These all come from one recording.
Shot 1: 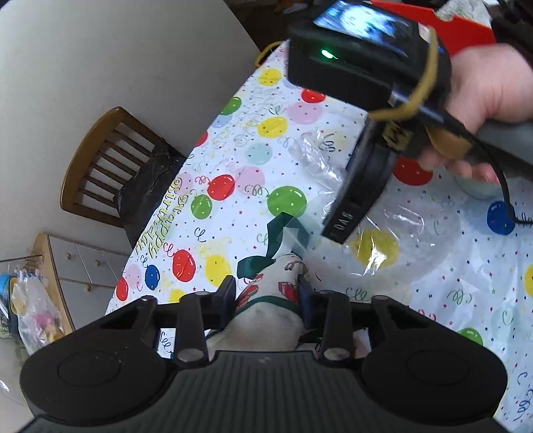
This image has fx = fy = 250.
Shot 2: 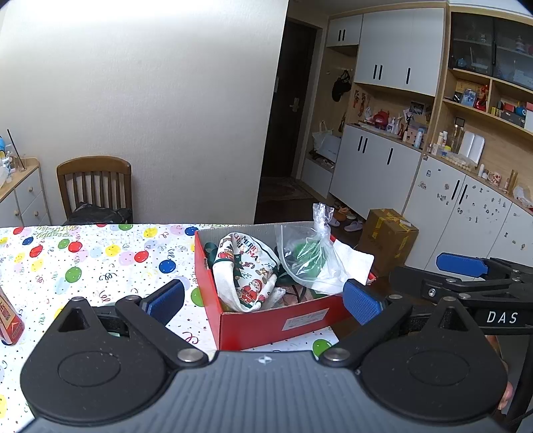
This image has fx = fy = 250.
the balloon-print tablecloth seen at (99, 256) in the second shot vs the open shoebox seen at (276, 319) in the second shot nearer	The open shoebox
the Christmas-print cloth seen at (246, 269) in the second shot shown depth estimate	15 in
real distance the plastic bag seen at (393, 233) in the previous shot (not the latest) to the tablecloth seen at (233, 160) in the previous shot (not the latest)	9 in
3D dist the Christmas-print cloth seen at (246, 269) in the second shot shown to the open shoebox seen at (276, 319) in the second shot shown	4 in
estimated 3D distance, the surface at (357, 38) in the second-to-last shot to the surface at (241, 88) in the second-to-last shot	14 in
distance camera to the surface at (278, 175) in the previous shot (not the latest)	12 in
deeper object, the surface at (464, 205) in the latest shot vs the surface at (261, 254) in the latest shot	The surface at (464, 205) in the latest shot
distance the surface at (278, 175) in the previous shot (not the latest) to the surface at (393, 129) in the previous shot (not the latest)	8 in
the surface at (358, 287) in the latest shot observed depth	5 in
